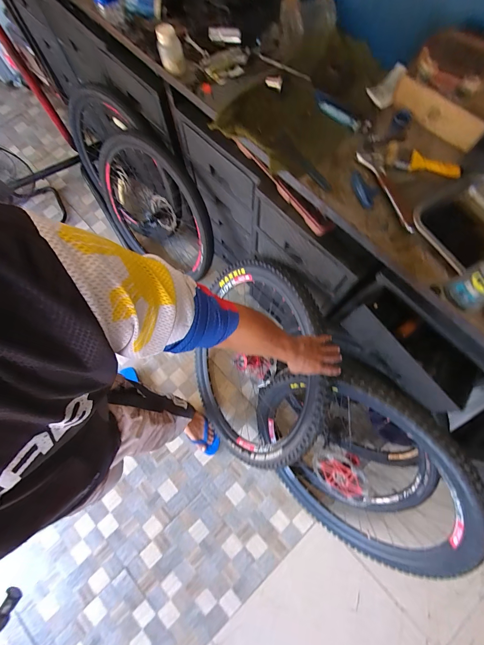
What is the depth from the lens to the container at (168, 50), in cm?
71.2
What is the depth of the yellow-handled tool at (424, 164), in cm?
66.6
